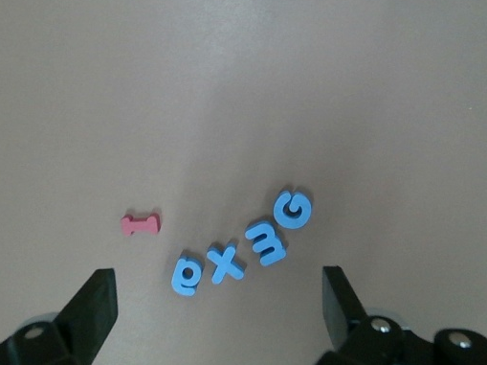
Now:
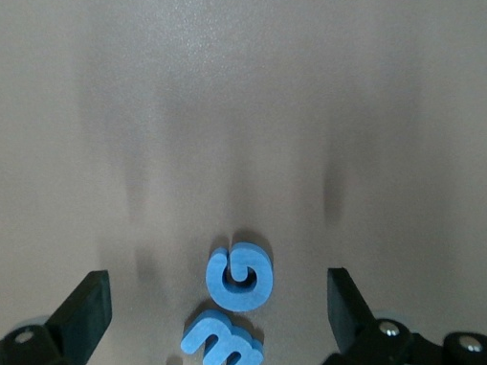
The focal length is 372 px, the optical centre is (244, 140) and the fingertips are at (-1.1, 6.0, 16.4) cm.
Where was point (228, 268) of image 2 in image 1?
[289, 202]
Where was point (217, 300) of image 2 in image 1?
[276, 216]
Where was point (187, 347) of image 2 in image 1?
[247, 235]
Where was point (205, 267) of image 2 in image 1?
[276, 198]
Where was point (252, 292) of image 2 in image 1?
[295, 219]
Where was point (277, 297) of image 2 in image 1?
[305, 228]
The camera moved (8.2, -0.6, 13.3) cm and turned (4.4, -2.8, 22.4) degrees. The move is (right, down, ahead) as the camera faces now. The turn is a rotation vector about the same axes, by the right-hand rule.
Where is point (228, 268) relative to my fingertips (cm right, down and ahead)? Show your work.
Same point in image 1: (289, 202)
Lens distortion: small
With the camera's turn undone = (289, 202) rotated by (-4.4, 2.8, -22.4) degrees = (334, 206)
Parallax in x = 334 − 228 = 106 px
Pixels from centre = 334 − 244 = 90 px
Depth = (focal length × move right − pixels from centre × move ahead) ÷ parallax = (372 × 8.2 − 90 × 13.3) ÷ 106 = (3050.4 − 1197) ÷ 106 = 1853.4 ÷ 106 = 17.5 cm
Right of the camera = (x − centre x) × depth ÷ focal length = (228 − 244) × 17.5 ÷ 372 = -0.8 cm
Down from the camera = (y − centre y) × depth ÷ focal length = (268 − 140) × 17.5 ÷ 372 = 6.0 cm
From the fingertips = (right, down, depth) − fingertips = (-0.8, 6.0, 17.5) − (-1.1, 6.0, 16.4) = (0.3, 0.0, 1.1) cm
Would the fingertips close on that exact spot? maybe
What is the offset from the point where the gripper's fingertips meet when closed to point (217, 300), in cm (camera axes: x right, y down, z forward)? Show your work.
Same point in image 1: (276, 216)
Lens distortion: small
With the camera's turn undone = (276, 216) rotated by (-4.4, 2.8, -22.4) degrees = (328, 224)
Parallax in x = 328 − 217 = 111 px
Pixels from centre = 328 − 244 = 84 px
Depth = (focal length × move right − pixels from centre × move ahead) ÷ parallax = (372 × 8.2 − 84 × 13.3) ÷ 111 = (3050.4 − 1117.2) ÷ 111 = 1933.2 ÷ 111 = 17.4 cm
Right of the camera = (x − centre x) × depth ÷ focal length = (217 − 244) × 17.4 ÷ 372 = -1.3 cm
Down from the camera = (y − centre y) × depth ÷ focal length = (300 − 140) × 17.4 ÷ 372 = 7.5 cm
From the fingertips = (right, down, depth) − fingertips = (-1.3, 7.5, 17.4) − (-1.1, 6.0, 16.4) = (-0.2, 1.5, 1.0) cm
Would the fingertips close on that exact spot? maybe
